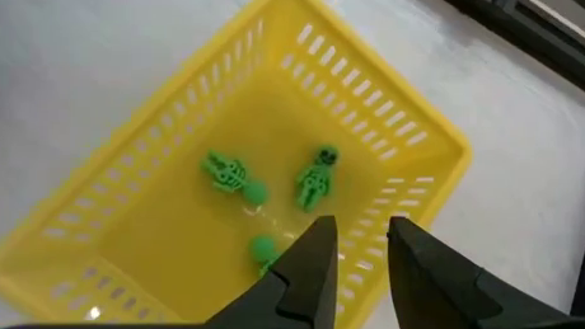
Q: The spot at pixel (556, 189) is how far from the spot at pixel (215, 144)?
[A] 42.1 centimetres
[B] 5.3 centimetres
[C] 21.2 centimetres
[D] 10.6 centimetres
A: C
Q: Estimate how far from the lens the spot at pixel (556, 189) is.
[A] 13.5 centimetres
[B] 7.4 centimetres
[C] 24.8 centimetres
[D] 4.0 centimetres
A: C
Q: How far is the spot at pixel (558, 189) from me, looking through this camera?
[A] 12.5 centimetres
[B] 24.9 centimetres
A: B
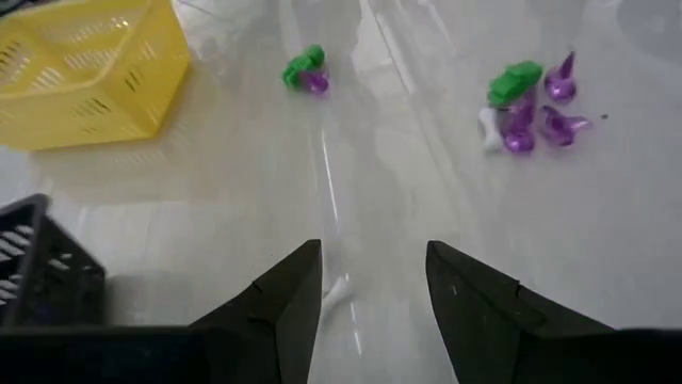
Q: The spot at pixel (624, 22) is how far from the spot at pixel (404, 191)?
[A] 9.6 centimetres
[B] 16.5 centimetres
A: B
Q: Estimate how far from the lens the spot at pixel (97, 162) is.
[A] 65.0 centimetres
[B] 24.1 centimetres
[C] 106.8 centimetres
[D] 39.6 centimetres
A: B
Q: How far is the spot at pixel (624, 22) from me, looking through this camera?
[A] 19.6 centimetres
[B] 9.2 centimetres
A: A
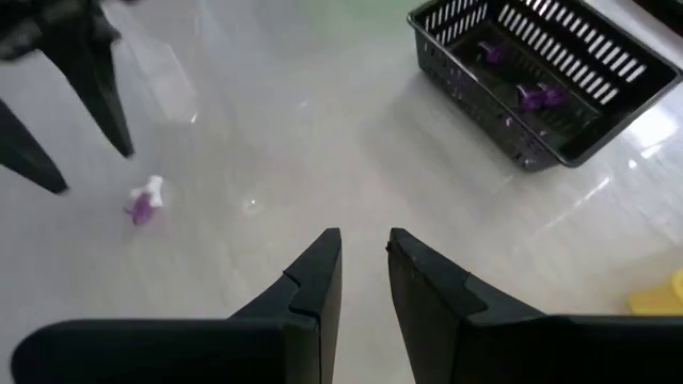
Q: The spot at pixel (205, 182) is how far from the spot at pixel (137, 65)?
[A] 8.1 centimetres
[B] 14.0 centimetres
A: B
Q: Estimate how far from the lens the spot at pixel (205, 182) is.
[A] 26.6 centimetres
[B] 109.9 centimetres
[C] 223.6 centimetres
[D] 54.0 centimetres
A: A
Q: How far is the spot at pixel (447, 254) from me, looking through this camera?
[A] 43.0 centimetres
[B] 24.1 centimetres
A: B
